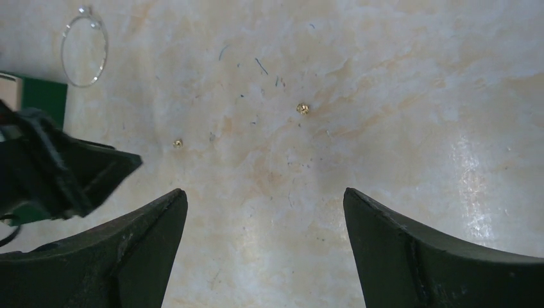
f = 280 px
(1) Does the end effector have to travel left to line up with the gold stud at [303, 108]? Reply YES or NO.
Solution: NO
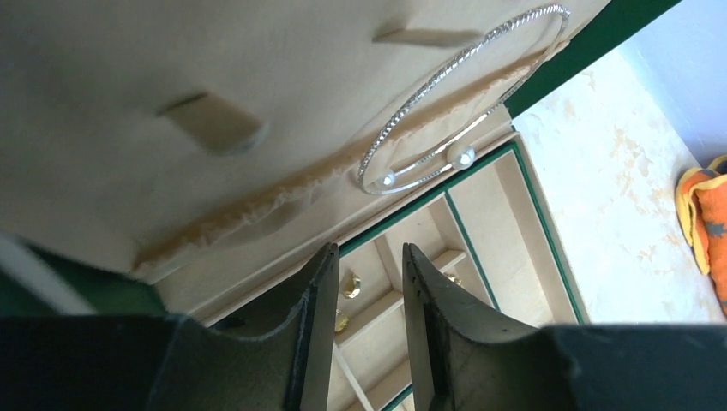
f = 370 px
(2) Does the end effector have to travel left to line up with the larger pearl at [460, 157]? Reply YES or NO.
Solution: NO
